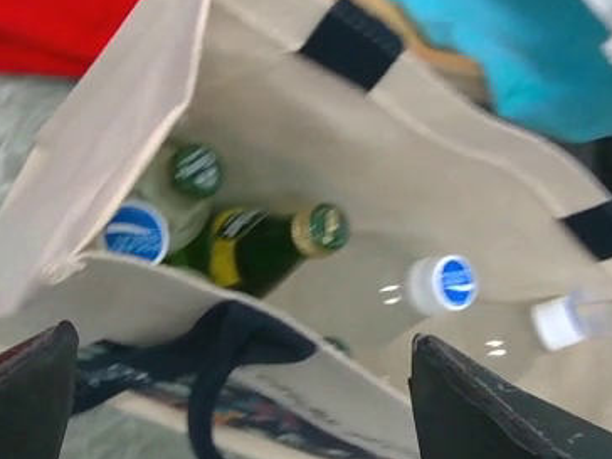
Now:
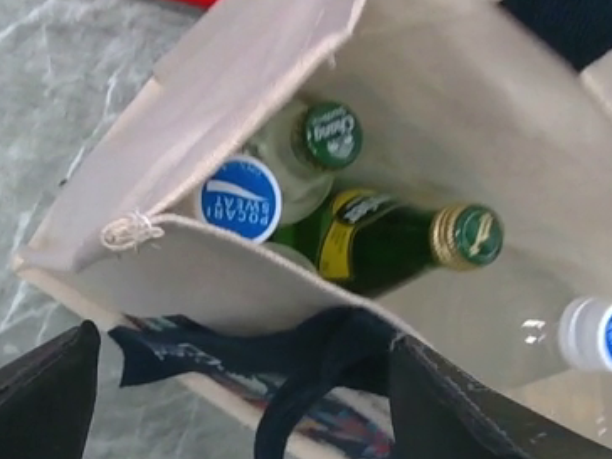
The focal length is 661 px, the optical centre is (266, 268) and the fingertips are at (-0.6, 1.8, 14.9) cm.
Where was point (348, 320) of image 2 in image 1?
[228, 311]
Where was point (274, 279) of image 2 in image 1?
[178, 294]
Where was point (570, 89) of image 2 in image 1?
[366, 105]
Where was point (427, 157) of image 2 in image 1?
[279, 172]
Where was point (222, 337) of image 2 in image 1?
[142, 349]
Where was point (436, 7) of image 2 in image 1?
[254, 62]
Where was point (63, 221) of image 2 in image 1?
out of view
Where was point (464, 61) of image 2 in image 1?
[285, 97]
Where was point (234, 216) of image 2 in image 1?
[131, 248]
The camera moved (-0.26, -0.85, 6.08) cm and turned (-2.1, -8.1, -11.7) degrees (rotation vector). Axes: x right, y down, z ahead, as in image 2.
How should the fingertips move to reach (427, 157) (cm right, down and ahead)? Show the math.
In image 1: (279, 172)
Lens distortion: small
With the camera's turn undone = (279, 172) rotated by (2.1, 8.1, 11.7) degrees = (395, 160)
Shift in x = 395 - 427 = -32 px
Pixels from centre = 395 - 266 = 129 px
Depth = (focal length × move right - pixels from centre × move ahead) / shift = (661 × (-0.26) - 129 × 6.08) / (-32) = (-171.86 - 784.32) / (-32) = -956.18 / (-32) = 29.9 cm
Right of the camera = (x - centre x) × depth / focal length = (427 - 266) × 29.9 / 661 = 7.3 cm
Down from the camera = (y - centre y) × depth / focal length = (157 - 268) × 29.9 / 661 = -5.0 cm
From the fingertips = (right, down, depth) - fingertips = (7.3, -5.0, 29.9) - (-0.6, 1.8, 14.9) = (7.9, -6.8, 15.0) cm
Between the fingers? no
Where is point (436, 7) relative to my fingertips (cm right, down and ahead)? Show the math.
In image 1: (254, 62)
Lens distortion: small
With the camera's turn undone = (254, 62) rotated by (2.1, 8.1, 11.7) degrees = (393, 44)
Shift in x = 393 - 436 = -43 px
Pixels from centre = 393 - 266 = 127 px
Depth = (focal length × move right - pixels from centre × move ahead) / shift = (661 × (-0.26) - 127 × 6.08) / (-43) = (-171.86 - 772.16) / (-43) = -944.02 / (-43) = 22.0 cm
Right of the camera = (x - centre x) × depth / focal length = (436 - 266) × 22.0 / 661 = 5.7 cm
Down from the camera = (y - centre y) × depth / focal length = (7 - 268) × 22.0 / 661 = -8.7 cm
From the fingertips = (right, down, depth) - fingertips = (5.7, -8.7, 22.0) - (-0.6, 1.8, 14.9) = (6.3, -10.5, 7.1) cm
Between the fingers? no
